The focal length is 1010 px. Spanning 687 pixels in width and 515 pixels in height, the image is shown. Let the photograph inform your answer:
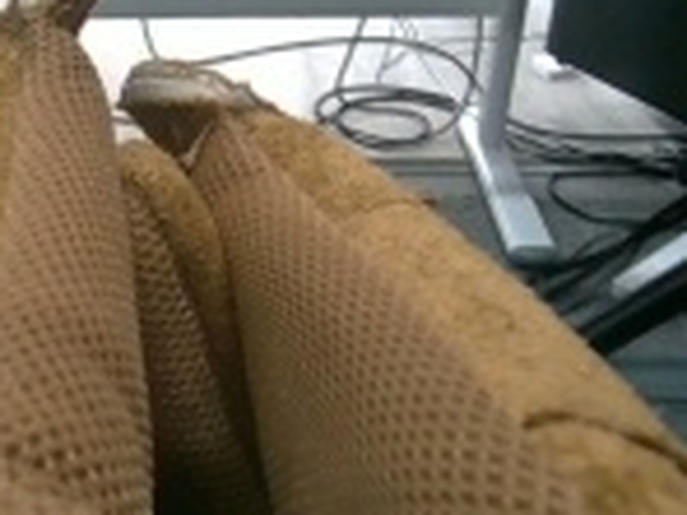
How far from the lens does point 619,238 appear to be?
1601 mm

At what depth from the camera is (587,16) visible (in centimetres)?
190.3

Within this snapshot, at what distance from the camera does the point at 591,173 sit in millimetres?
1860

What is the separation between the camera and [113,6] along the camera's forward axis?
1726mm

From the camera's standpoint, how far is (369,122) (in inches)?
77.65

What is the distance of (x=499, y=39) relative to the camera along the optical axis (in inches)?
69.83

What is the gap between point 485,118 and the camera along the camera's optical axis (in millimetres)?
1848

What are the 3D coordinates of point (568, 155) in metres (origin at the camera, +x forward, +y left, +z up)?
(1.913, -0.377, 0.176)

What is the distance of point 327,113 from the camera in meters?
2.002

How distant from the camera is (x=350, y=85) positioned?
6.880 ft
